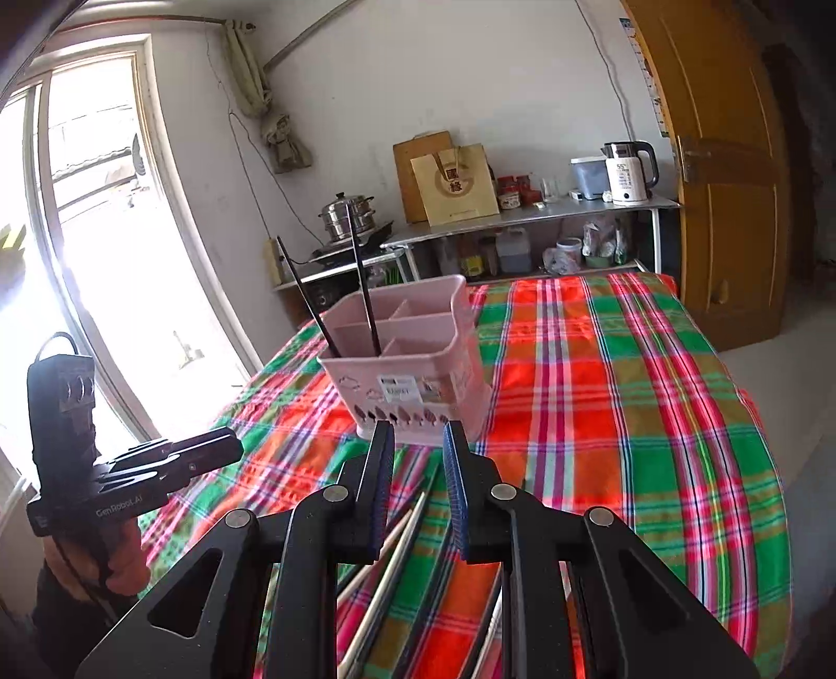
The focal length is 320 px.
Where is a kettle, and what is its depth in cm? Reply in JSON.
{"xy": [627, 172], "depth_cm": 80.7}
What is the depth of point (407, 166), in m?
1.43
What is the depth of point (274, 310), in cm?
152.4
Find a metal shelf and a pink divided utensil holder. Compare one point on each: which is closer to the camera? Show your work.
Metal shelf: pixel (523, 220), depth ~ 102.3 cm
Pink divided utensil holder: pixel (411, 360), depth ~ 26.7 cm
Compare the depths: 26.7 < 102.3
Answer: pink divided utensil holder
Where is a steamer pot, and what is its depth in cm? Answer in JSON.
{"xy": [334, 223], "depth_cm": 140.7}
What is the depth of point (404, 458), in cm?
31.4
